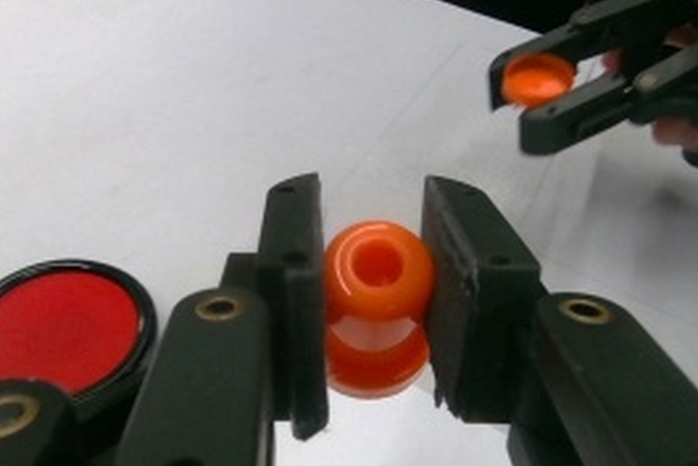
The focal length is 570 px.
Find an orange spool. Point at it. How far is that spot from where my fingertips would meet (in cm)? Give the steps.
Where the fingertips would meet: at (357, 254), depth ≈ 10.8 cm
Orange spool: at (375, 256), depth ≈ 10.0 cm
Forward = object depth - fingertip depth = 10.0 - 10.8 = -0.8 cm
Right of the fingertips ≈ 0.3 cm
Down from the fingertips ≈ 0.1 cm
Distance = √(forward² + right² + down²) = √((-0.8)² + 0.3² + 0.1²) = 0.9 cm
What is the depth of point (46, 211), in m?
0.257
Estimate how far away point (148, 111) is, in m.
0.316
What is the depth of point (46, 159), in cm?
28.0
